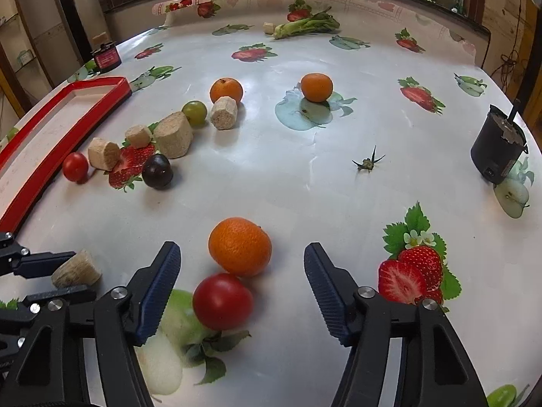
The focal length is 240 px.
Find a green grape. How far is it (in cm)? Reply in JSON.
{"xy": [194, 112], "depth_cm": 22.3}
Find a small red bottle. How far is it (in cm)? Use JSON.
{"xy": [106, 57], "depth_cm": 40.4}
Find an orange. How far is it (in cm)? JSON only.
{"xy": [240, 247], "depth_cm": 12.1}
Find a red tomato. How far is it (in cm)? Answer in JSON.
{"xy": [223, 301], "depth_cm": 10.8}
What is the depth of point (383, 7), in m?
0.355
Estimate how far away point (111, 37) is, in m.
1.698
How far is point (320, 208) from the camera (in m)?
0.163
